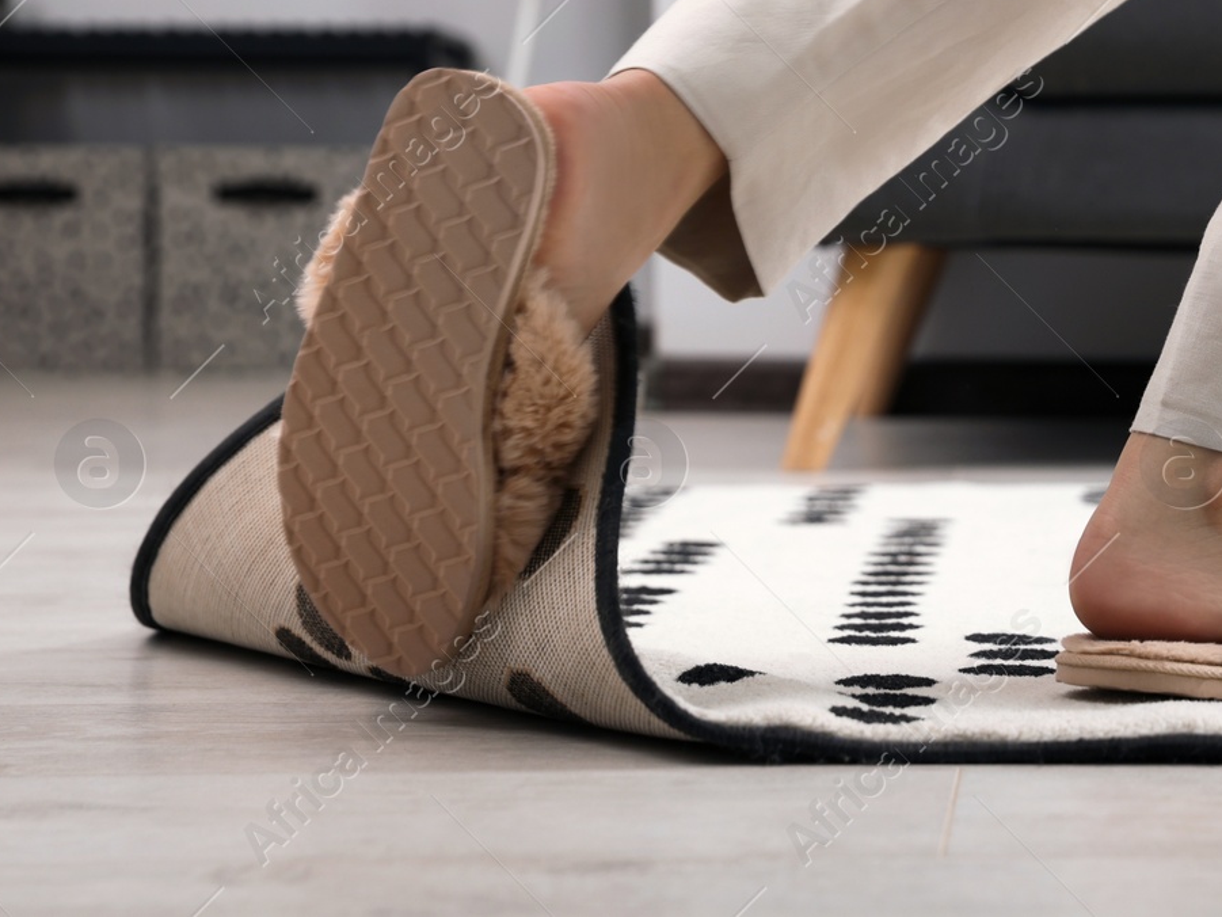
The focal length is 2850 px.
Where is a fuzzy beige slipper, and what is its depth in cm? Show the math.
Pixel: (431, 377)
Edge pixels: (396, 673), (469, 73)
Span in pixels = √((469 − 396)² + (673 − 73)²) = 604 px
Real span ≈ 22.3 cm
Depth = focal length × real span ÷ span in pixels = 2850 × 22.3 ÷ 604 = 105.2 cm
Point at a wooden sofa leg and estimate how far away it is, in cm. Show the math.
Pixel: (860, 347)
Edge pixels: (795, 468), (914, 244)
Span in pixels = √((914 − 795)² + (468 − 244)²) = 254 px
Real span ≈ 19.1 cm
Depth = focal length × real span ÷ span in pixels = 2850 × 19.1 ÷ 254 = 214.3 cm
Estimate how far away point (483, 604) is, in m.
1.076
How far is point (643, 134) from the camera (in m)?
1.072
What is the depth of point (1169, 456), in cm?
108.1
